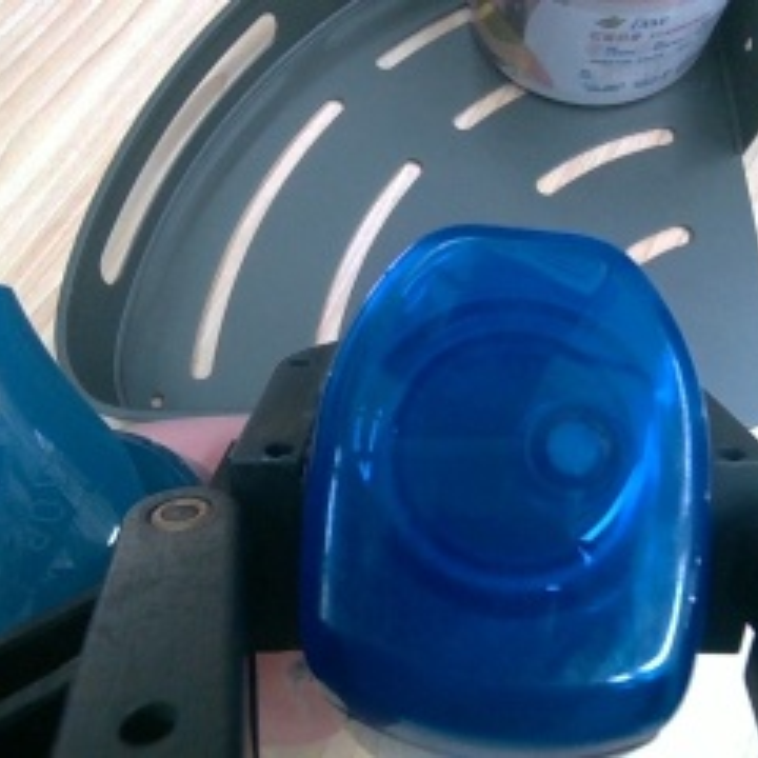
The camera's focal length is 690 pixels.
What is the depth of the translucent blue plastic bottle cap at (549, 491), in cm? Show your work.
Actual span ≈ 4.3 cm
Opposite edges: (307, 491), (705, 491)
Apparent span = 705 − 307 = 398 px
Depth = focal length × actual span / apparent span = 690 × 4.3 / 398 = 7.5 cm
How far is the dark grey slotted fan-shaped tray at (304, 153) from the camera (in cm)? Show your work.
Actual span ≈ 21.9 cm
Opposite edges: (93, 208), (750, 211)
Apparent span = √((750 − 93)² + (211 − 208)²) = 657 px
Depth = focal length × actual span / apparent span = 690 × 21.9 / 657 = 23.0 cm
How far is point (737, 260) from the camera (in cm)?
23.6
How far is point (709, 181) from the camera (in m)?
0.25
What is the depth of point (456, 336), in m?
0.08
